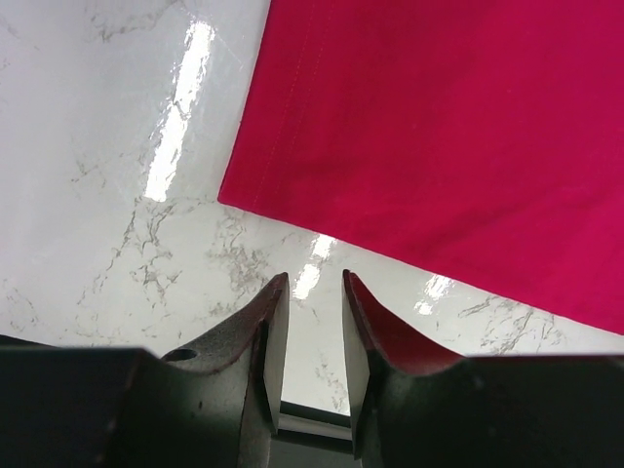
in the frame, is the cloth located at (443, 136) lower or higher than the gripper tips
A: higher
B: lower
A
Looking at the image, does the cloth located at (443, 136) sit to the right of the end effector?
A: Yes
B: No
A
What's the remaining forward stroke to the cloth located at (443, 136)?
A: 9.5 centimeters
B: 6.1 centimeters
B
